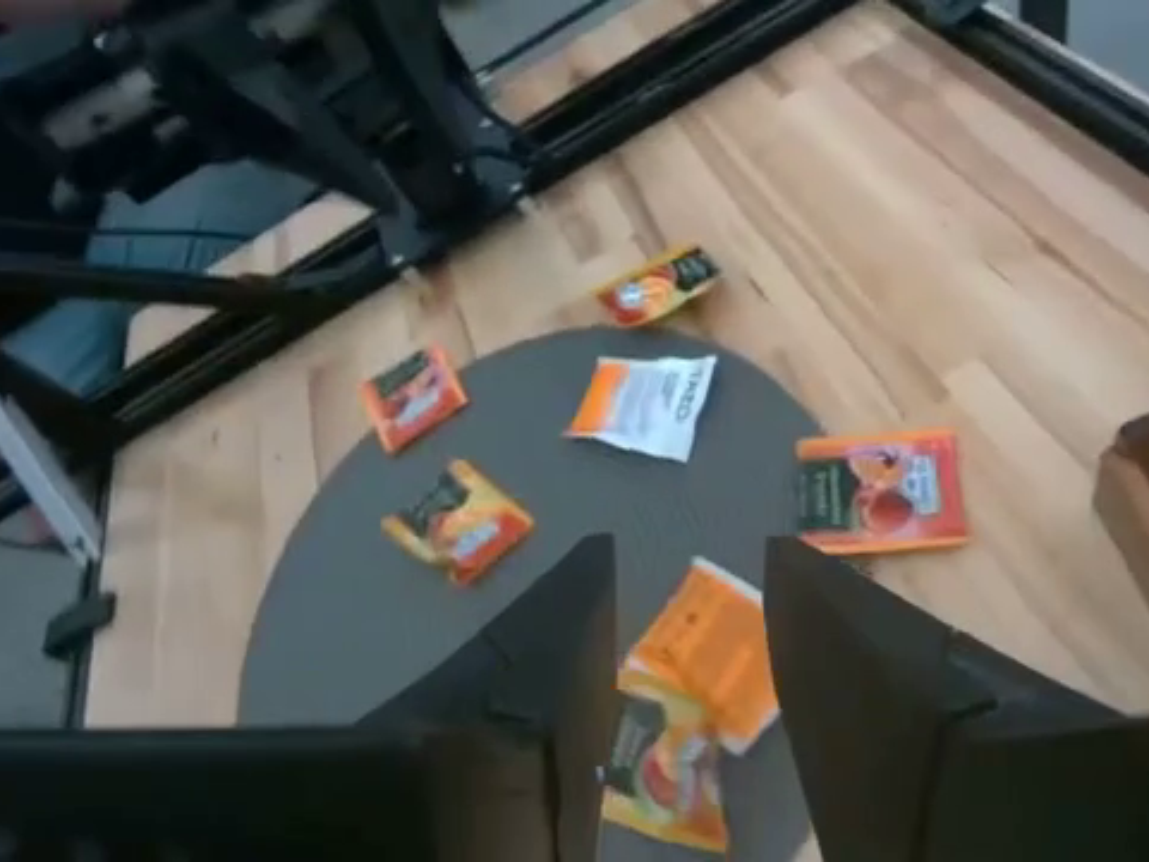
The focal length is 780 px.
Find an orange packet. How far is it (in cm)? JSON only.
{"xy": [415, 393], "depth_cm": 53.7}
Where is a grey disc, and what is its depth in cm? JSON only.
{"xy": [367, 618], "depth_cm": 45.4}
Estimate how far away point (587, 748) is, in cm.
7.4
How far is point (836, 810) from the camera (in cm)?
8.1
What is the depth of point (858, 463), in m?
0.385
